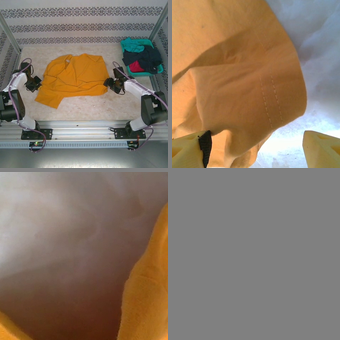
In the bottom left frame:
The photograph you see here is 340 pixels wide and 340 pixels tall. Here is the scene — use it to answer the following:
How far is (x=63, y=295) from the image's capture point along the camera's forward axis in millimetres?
155

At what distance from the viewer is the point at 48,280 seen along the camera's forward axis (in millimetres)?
150

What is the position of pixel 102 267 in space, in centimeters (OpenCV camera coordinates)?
(1.0, 0.6, 15.3)

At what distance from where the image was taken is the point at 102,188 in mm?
135

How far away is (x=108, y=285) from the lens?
0.16 m

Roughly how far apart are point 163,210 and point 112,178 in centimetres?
2.9

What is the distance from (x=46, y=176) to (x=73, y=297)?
0.07 m

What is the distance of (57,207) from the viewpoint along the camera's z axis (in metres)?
0.14

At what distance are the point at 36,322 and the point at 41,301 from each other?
0.045 ft

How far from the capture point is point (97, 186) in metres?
0.14

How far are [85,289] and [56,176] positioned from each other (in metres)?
0.06

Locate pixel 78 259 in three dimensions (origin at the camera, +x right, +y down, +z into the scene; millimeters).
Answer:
(-3, 2, 148)

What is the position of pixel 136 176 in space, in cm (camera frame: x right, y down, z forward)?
(2.6, -3.9, 13.6)

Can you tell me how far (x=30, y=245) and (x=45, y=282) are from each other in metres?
0.02

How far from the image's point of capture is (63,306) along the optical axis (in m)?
0.16

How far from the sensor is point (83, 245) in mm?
146

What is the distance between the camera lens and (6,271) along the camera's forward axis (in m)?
0.14

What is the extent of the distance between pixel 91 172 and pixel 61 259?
4.6cm
